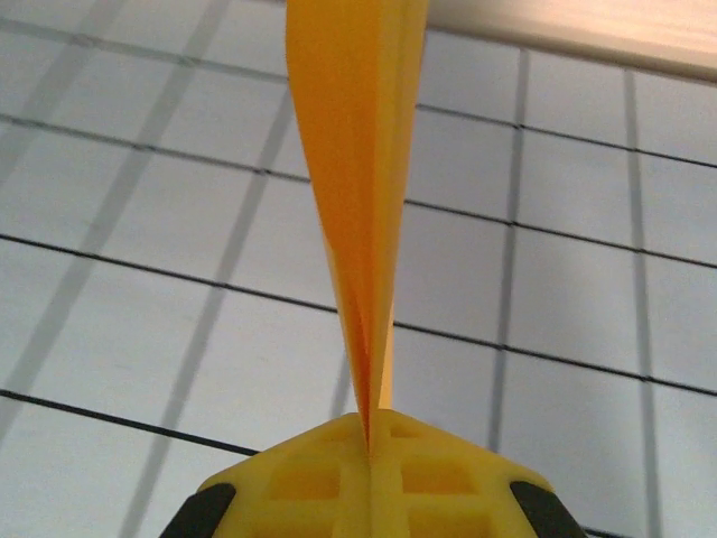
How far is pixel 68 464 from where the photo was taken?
0.258m

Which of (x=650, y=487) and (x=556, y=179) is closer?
(x=650, y=487)

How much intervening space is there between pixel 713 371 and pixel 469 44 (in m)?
0.340

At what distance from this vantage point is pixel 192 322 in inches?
11.72

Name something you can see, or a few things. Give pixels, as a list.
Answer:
- folded orange-yellow paper (353, 168)

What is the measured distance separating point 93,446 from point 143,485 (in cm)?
4.0

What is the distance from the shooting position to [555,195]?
0.356m

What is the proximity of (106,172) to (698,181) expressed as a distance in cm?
48.4

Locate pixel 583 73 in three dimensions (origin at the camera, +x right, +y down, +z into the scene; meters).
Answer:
(0.212, -0.189, 0.414)

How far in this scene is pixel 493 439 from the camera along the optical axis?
0.277 metres

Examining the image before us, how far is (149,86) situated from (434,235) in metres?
0.276

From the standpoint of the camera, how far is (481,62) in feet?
1.353

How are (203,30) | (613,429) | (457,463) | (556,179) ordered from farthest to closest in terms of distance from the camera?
(203,30)
(556,179)
(613,429)
(457,463)

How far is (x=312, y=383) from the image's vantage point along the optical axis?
0.936ft

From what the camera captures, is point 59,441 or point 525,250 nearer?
point 59,441

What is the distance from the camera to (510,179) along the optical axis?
359 millimetres

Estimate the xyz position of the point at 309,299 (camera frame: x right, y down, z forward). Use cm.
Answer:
(-3.4, 1.8, 30.8)

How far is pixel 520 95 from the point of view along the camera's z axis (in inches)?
15.68
